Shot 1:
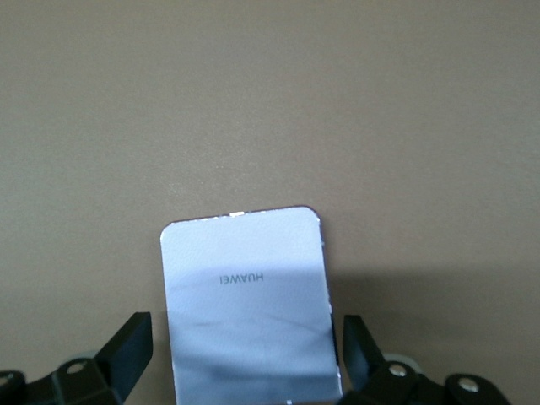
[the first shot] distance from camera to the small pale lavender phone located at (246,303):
14.9 centimeters.
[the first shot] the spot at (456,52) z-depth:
16.5 centimeters.
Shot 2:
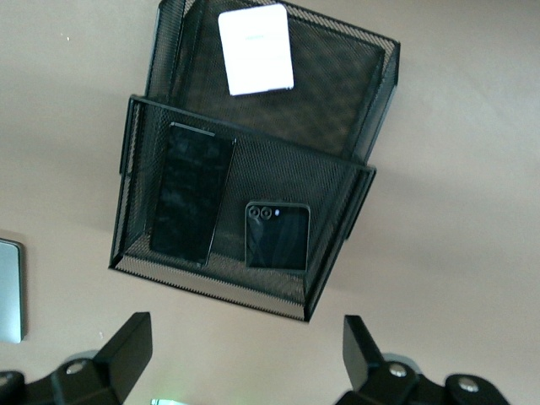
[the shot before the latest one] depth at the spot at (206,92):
17.4 centimeters.
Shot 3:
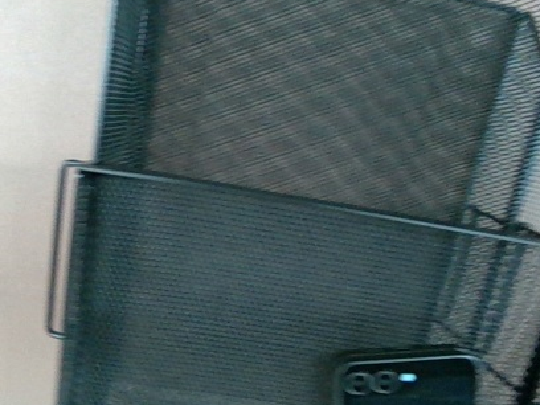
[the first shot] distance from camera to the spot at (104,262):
16.9 centimeters.
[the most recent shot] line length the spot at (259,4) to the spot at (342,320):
23.3 centimeters.
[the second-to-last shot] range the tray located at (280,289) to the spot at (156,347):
33.8 centimeters.
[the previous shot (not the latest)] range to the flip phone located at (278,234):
36.4 centimeters.
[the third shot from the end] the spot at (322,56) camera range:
17.1 centimeters.
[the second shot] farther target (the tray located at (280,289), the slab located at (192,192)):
The tray.
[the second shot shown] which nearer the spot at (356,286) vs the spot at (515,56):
The spot at (515,56).
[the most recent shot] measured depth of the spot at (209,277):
37.3 centimeters.
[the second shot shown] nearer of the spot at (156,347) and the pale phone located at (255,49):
The pale phone located at (255,49).
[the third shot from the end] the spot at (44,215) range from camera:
17.4 centimeters.
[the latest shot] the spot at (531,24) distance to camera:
37.1 centimeters.
